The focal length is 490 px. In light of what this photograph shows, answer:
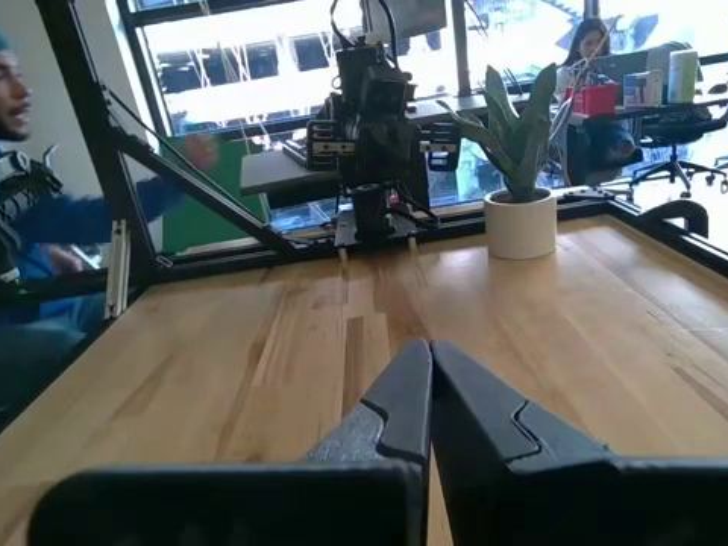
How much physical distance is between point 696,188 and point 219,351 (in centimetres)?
382.2

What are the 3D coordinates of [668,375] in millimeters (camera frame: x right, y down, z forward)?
(228, 77, 356)

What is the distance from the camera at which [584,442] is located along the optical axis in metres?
0.061

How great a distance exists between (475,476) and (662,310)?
455mm

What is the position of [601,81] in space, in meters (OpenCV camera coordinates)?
(1.223, -0.989, 2.467)

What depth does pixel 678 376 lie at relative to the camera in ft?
1.161

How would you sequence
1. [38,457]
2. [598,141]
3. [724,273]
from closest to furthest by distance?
[38,457], [724,273], [598,141]

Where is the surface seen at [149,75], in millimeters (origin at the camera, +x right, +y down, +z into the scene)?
(-1323, -1223, 3089)

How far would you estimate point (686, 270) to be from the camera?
50.7cm

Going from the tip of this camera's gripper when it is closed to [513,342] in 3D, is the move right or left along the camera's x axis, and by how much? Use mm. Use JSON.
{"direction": "right", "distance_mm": 120}

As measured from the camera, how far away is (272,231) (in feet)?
2.459

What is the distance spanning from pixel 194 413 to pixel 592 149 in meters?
2.811

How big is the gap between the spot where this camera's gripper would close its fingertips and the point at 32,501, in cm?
38.6

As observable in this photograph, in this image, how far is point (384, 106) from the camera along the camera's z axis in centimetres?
57.9

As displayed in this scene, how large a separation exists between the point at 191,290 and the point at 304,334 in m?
0.260

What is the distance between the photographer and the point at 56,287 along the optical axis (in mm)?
787

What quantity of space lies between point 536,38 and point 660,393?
128.91 inches

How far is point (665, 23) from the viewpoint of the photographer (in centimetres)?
306.0

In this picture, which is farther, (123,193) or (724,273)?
(123,193)

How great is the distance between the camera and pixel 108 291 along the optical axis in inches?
26.66

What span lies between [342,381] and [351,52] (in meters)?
0.379

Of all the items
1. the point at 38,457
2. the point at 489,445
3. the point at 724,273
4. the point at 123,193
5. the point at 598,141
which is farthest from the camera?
the point at 598,141

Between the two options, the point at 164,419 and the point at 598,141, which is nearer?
the point at 164,419

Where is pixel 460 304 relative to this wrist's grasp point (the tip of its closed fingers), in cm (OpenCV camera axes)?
(8.9, 1.5, 42.3)

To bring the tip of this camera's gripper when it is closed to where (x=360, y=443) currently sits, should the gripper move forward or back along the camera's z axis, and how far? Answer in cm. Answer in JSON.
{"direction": "back", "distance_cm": 4.7}

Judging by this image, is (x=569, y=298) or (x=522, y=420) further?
(x=569, y=298)

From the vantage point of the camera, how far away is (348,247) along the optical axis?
2.391 ft
